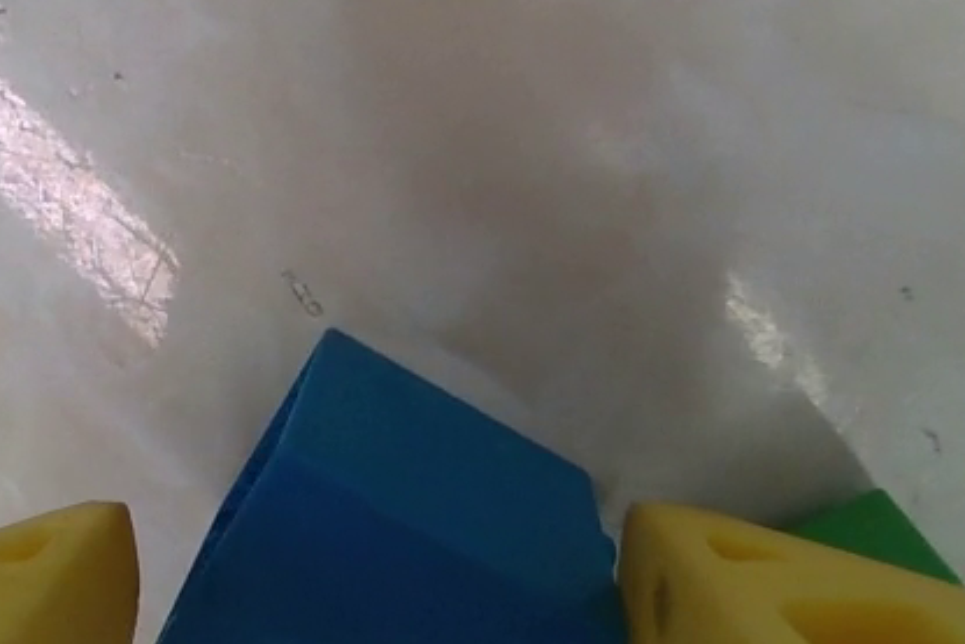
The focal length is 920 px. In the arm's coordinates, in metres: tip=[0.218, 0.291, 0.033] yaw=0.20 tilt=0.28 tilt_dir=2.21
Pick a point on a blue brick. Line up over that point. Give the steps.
Blue brick: pixel (396, 580)
Going straight down, the gripper lands at: (378, 548)
Error right in the picture ~ 0.004 m
Error up in the picture ~ 0.003 m
Picture right, in the arm's axes = (cos(yaw), sin(yaw)) = (cos(0.20), sin(0.20)) = (0.980, 0.199)
Picture up, in the arm's axes = (-sin(yaw), cos(yaw)) = (-0.199, 0.980)
Move = error right * picture right + error up * picture up = 0.004 * (0.980, 0.199) + 0.003 * (-0.199, 0.980) = (0.003, 0.004) m
New position = tip + move = (0.218, 0.291) + (0.003, 0.004) = (0.221, 0.295) m
Length of the move = sqrt(0.003**2 + 0.004**2) = 0.005 m
Already lined up (within 0.02 m)? 0.005 < 0.02, so yes
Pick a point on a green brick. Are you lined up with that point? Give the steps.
Green brick: pixel (884, 533)
Going straight down, the gripper lands at: (378, 548)
Error right in the picture ~ 0.056 m
Error up in the picture ~ -0.004 m
Picture right, in the arm's axes = (cos(yaw), sin(yaw)) = (cos(0.20), sin(0.20)) = (0.980, 0.199)
Picture up, in the arm's axes = (-sin(yaw), cos(yaw)) = (-0.199, 0.980)
Move = error right * picture right + error up * picture up = 0.056 * (0.980, 0.199) + (-0.004) * (-0.199, 0.980) = (0.056, 0.007) m
New position = tip + move = (0.218, 0.291) + (0.056, 0.007) = (0.274, 0.298) m
Length of the move = sqrt(0.056**2 + 0.007**2) = 0.056 m
Lined up (within 0.02 m)? 0.056 >= 0.02, so no
